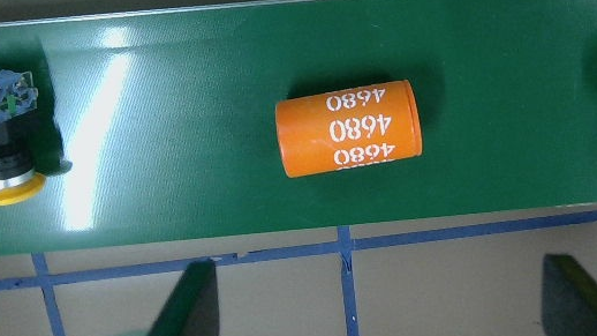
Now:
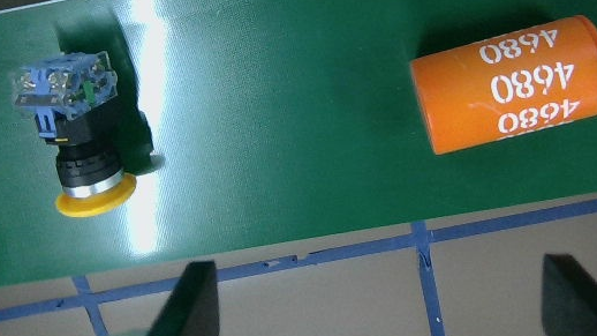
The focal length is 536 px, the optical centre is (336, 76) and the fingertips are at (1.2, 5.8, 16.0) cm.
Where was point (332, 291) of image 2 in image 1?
[265, 287]
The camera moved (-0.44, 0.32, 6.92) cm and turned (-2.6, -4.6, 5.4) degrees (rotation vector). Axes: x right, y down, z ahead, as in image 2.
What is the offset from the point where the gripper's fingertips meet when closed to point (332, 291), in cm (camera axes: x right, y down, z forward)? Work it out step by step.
In image 1: (265, 287)
Lens distortion: small
With the camera's turn undone = (265, 287) rotated by (2.6, 4.6, -5.4) degrees = (328, 262)
Disparity in y = 262 - 291 = -29 px
Pixels from centre = 262 - 76 = 186 px
Depth = (focal length × move down - pixels from centre × move ahead) / disparity = (536 × 0.32 - 186 × 6.92) / (-29) = (171.52 - 1287.12) / (-29) = -1115.6 / (-29) = 38.5 cm
Right of the camera = (x - centre x) × depth / focal length = (332 - 336) × 38.5 / 536 = -0.3 cm
Down from the camera = (y - centre y) × depth / focal length = (291 - 76) × 38.5 / 536 = 15.4 cm
From the fingertips = (right, down, depth) - fingertips = (-0.3, 15.4, 38.5) - (1.2, 5.8, 16.0) = (-1.5, 9.6, 22.5) cm
If I closed now, would that point be between the fingertips? no
